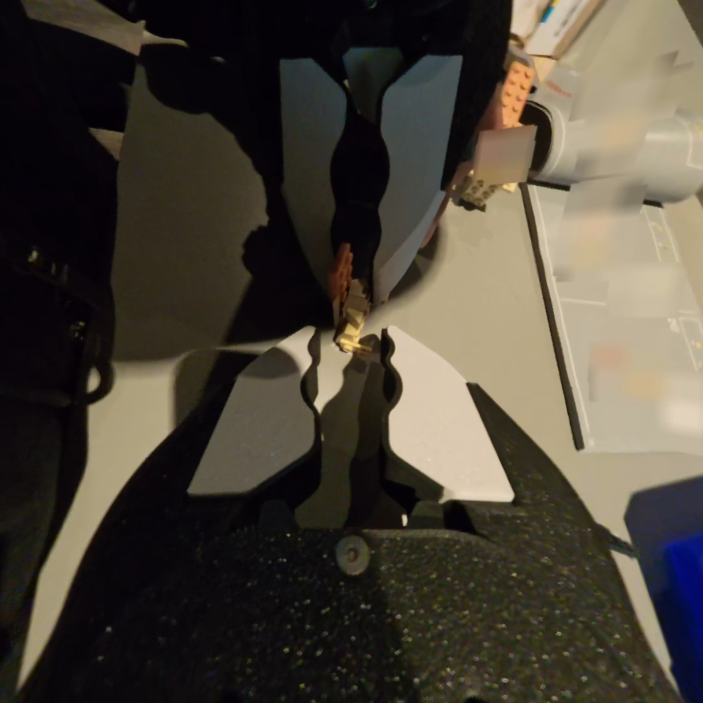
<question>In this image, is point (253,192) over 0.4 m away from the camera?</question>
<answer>No</answer>
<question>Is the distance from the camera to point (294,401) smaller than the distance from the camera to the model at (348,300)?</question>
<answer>Yes</answer>
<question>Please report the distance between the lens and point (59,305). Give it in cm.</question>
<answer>11.5 cm</answer>
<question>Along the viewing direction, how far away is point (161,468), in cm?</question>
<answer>6.7 cm</answer>
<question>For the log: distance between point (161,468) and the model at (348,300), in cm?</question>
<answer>9.4 cm</answer>
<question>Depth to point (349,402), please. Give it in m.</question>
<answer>0.149 m</answer>
